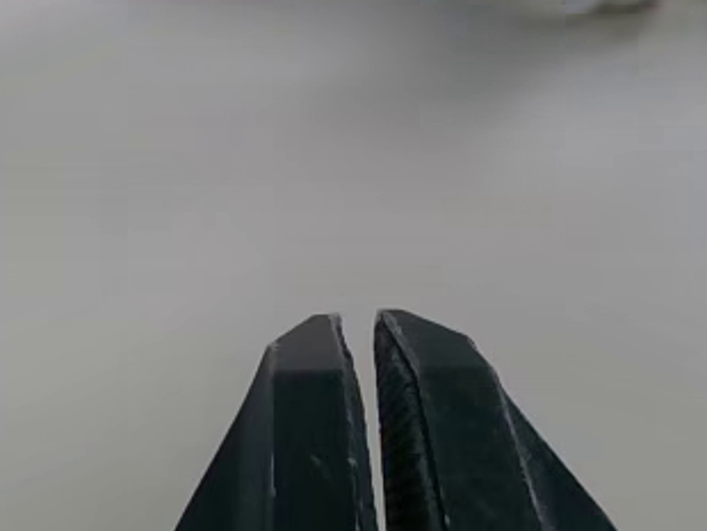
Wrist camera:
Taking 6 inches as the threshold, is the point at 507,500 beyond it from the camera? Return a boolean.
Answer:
False
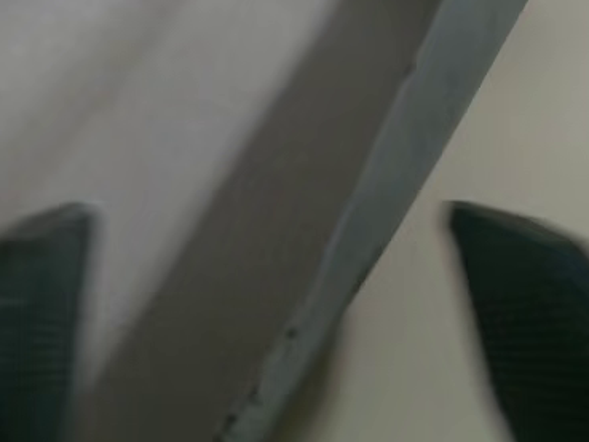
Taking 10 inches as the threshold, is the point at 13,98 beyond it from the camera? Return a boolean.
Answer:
False
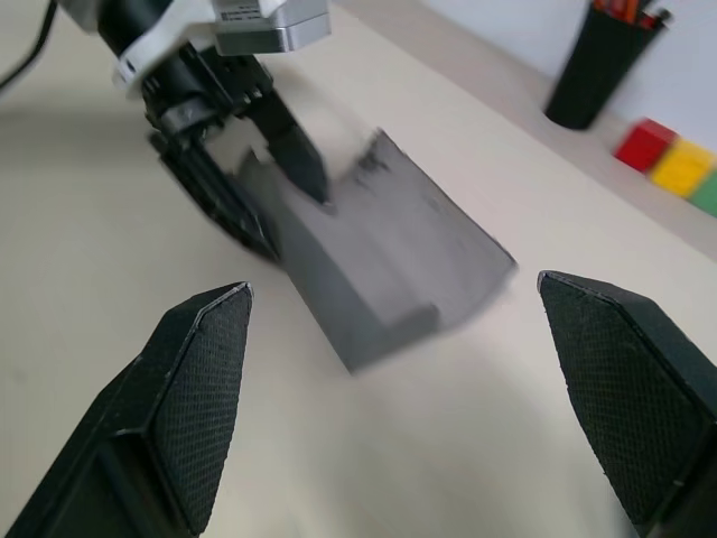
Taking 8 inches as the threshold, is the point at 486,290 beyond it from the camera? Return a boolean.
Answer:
True
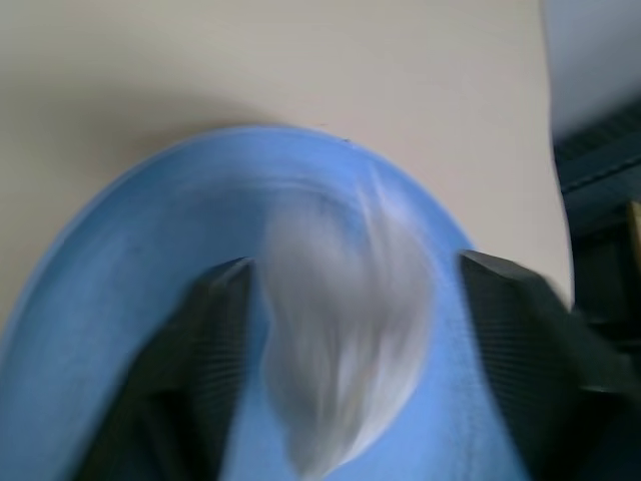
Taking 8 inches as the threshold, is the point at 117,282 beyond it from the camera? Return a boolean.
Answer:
False
